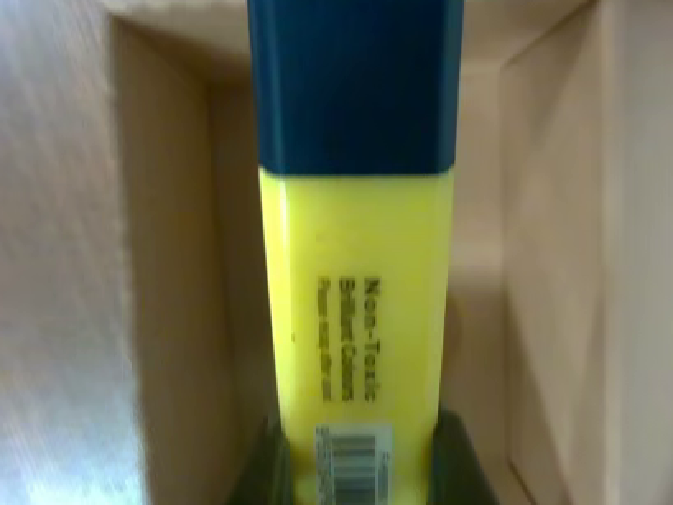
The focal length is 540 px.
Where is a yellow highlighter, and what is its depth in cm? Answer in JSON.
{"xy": [356, 9], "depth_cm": 6.1}
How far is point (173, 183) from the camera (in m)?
0.190
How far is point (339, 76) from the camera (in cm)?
6.3
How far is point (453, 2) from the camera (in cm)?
6.1
